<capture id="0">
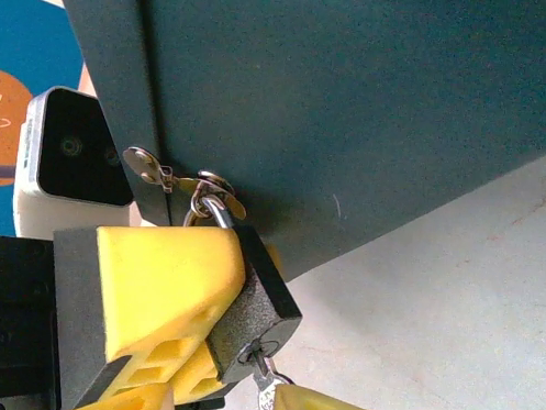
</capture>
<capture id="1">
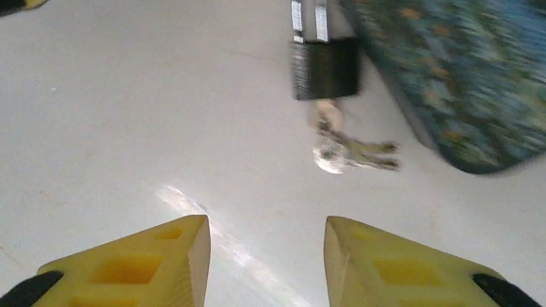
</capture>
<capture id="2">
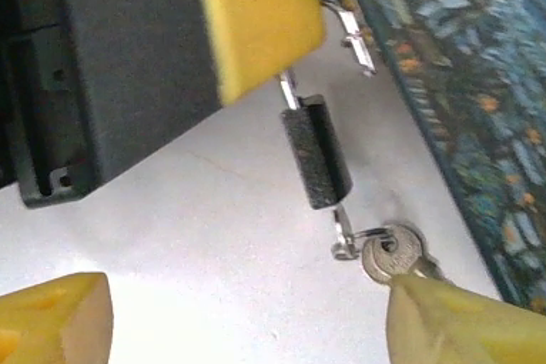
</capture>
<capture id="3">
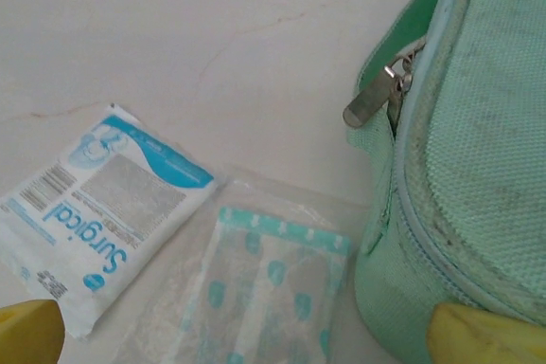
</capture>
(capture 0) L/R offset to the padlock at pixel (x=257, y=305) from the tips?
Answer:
right by 0.7 cm
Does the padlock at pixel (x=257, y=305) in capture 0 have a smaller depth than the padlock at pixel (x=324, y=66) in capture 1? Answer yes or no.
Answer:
yes
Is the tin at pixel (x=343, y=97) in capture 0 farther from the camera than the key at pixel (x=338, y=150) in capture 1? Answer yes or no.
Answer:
no
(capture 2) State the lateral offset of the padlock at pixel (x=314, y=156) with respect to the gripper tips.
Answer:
right by 1.8 cm
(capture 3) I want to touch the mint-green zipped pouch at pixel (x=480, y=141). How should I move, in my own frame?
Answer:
right by 6.5 cm; up by 3.8 cm; forward by 3.0 cm
